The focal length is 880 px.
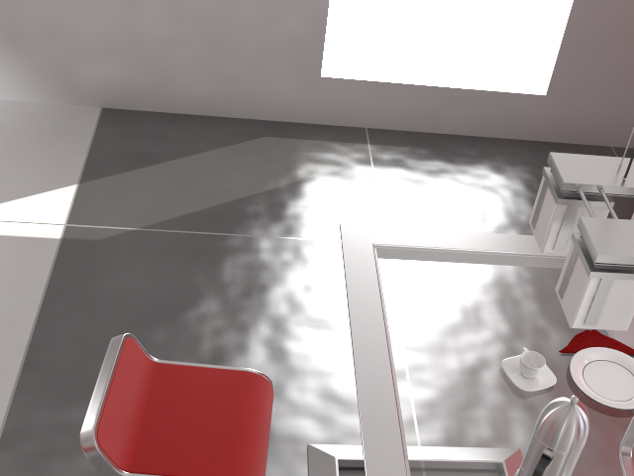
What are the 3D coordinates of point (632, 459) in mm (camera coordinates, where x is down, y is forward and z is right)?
(505, 1966, 720)

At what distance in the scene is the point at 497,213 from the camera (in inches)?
178

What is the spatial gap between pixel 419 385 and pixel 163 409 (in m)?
0.68

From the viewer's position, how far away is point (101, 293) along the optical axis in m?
3.73

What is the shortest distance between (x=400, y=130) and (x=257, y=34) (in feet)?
3.30

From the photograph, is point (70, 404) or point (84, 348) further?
point (84, 348)

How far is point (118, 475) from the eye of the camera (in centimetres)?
211

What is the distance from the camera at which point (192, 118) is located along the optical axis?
4973 millimetres

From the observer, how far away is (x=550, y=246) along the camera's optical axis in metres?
1.58

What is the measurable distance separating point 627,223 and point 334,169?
3.34 meters

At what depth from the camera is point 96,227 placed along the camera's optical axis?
4088 mm

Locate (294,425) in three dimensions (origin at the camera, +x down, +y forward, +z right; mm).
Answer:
(697, 3253, -82)

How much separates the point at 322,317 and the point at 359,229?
1.23 meters

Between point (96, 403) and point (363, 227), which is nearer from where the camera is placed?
point (96, 403)

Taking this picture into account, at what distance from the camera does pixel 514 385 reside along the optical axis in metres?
2.12

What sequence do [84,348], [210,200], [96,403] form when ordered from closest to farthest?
[96,403] → [84,348] → [210,200]

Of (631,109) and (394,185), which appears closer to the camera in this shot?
(394,185)

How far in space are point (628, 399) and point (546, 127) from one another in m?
3.25

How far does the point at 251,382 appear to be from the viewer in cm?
240

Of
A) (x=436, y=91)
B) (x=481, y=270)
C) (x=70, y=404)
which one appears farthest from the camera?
(x=436, y=91)

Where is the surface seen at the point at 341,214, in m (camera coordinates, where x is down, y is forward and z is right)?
(-0.12, 4.37, 0.12)

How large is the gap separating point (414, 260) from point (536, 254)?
38 centimetres

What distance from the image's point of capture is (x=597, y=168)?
155 cm
